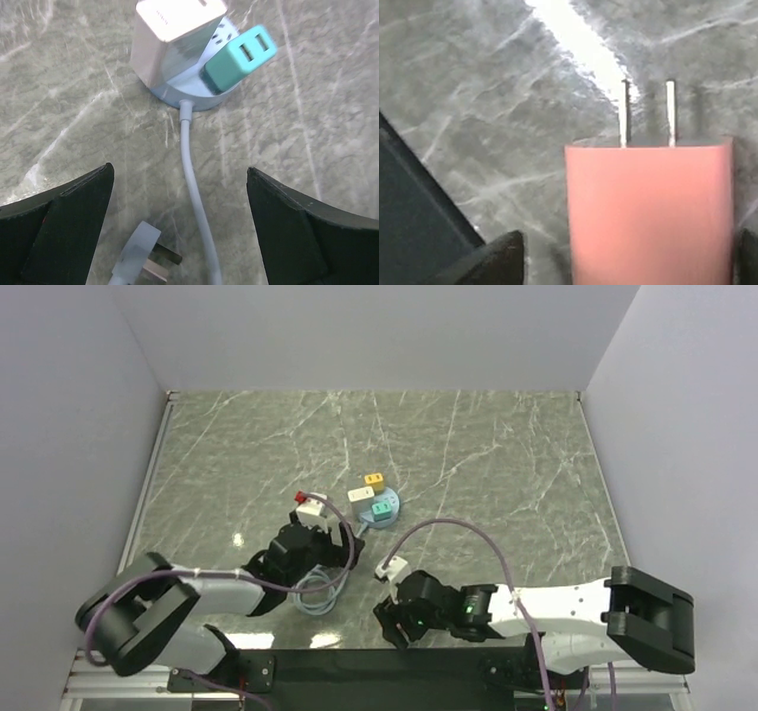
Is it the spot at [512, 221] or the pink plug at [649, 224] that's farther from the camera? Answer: The spot at [512, 221]
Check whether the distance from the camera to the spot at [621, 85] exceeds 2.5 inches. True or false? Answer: True
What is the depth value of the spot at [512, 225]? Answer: 6.7 inches
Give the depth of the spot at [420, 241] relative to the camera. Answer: 7.1 inches
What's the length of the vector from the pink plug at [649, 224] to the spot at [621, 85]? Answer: 1.6 inches
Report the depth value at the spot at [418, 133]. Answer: 7.0 inches
